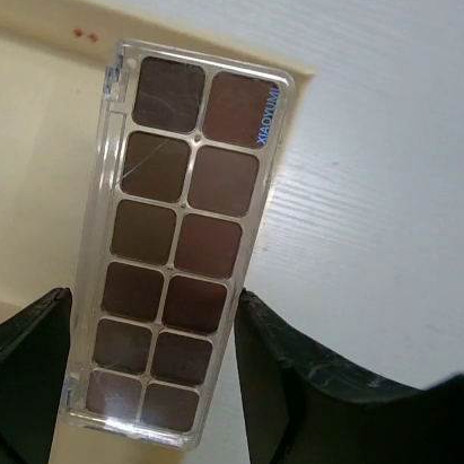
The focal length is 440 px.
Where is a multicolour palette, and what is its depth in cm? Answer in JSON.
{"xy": [191, 121], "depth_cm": 12.7}
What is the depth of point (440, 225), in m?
0.275
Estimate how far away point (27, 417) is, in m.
0.100
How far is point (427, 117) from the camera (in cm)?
27.0
